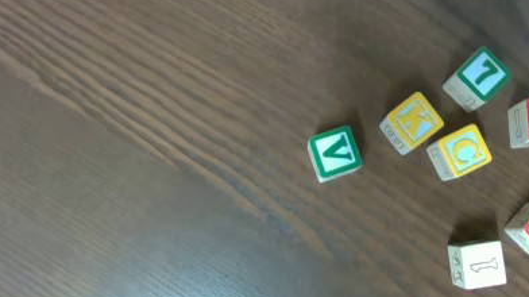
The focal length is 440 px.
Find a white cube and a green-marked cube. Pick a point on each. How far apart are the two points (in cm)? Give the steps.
White cube: at (477, 258), depth: about 30.3 cm
Green-marked cube: at (335, 157), depth: about 30.3 cm
Difference across the image: about 12.1 cm
Depth difference = 30.3 - 30.3 = 0.0 cm
Total distance = sqrt(difference across the image^2 + depth difference^2) = sqrt(12.1^2 + 0.0^2) = 12.1 cm
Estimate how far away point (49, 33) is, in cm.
33.2
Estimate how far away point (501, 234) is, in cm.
33.5
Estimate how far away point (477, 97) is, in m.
0.31
